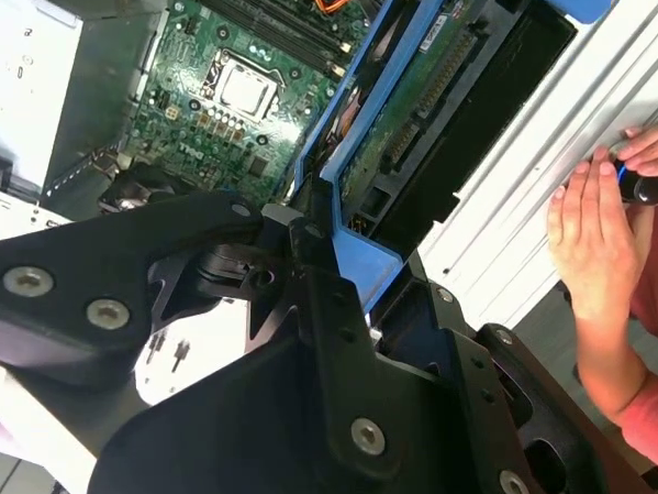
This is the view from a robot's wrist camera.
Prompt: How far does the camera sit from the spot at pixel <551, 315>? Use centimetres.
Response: Approx. 165.9 centimetres.

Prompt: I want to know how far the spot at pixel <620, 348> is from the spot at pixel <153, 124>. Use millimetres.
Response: Approx. 631 millimetres.

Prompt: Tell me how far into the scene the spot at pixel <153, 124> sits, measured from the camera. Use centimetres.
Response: Approx. 44.5 centimetres.

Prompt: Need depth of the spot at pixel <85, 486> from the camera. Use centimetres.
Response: Approx. 6.2 centimetres.

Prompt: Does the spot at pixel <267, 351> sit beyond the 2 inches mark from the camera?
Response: Yep.

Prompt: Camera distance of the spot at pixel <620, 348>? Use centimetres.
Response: Approx. 56.6 centimetres.

